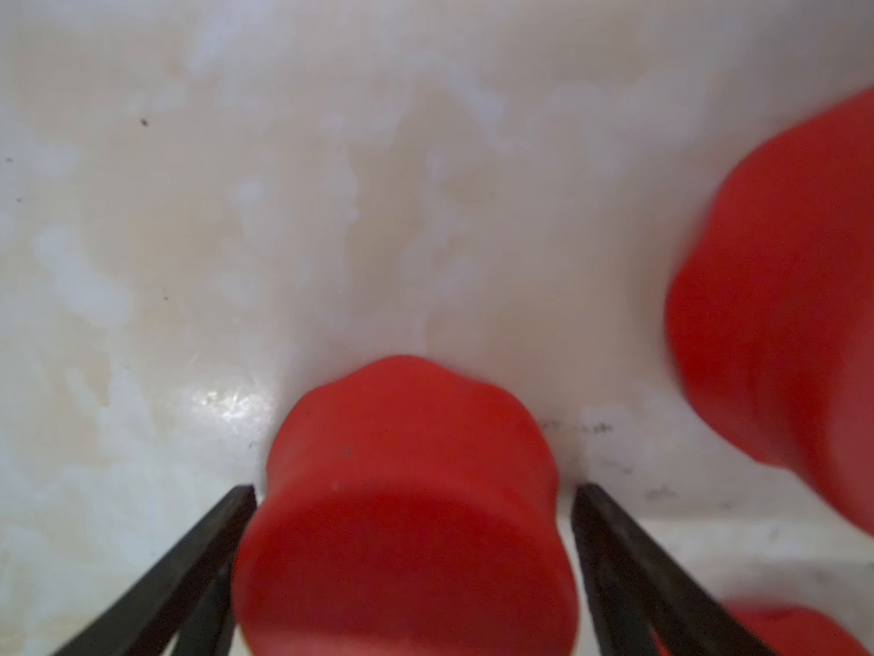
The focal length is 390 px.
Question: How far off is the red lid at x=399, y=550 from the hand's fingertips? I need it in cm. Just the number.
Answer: 3.3

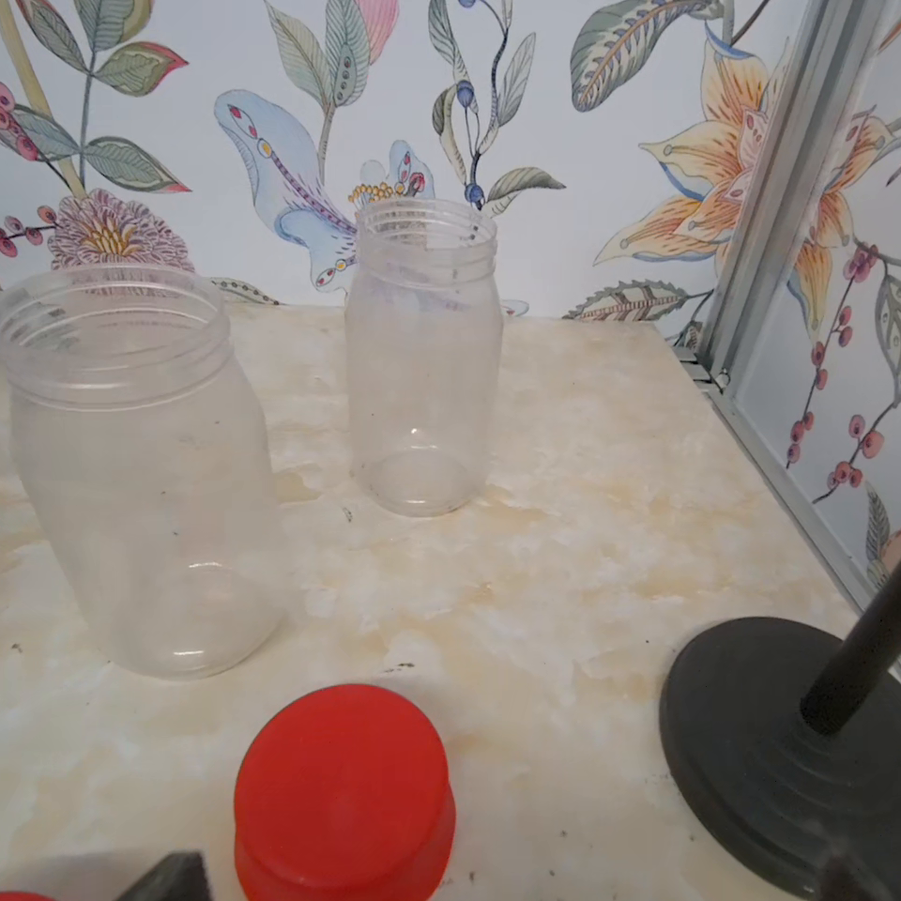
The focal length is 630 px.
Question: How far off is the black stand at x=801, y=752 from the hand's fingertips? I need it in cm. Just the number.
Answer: 18.5

